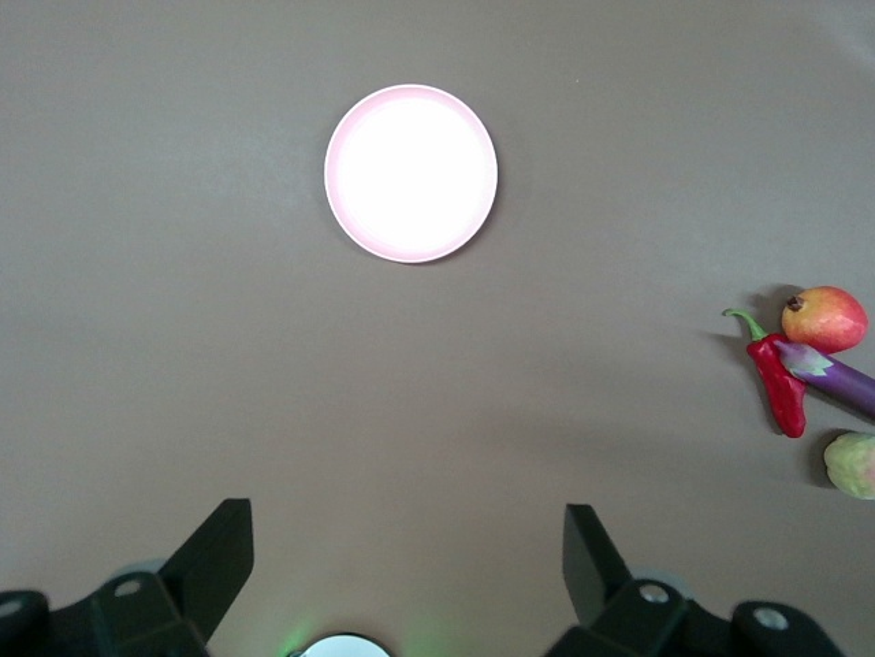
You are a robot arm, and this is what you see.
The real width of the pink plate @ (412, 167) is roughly 0.198 m.
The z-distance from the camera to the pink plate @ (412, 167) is 0.618 m.
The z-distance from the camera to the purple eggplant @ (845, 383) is 0.590 m.
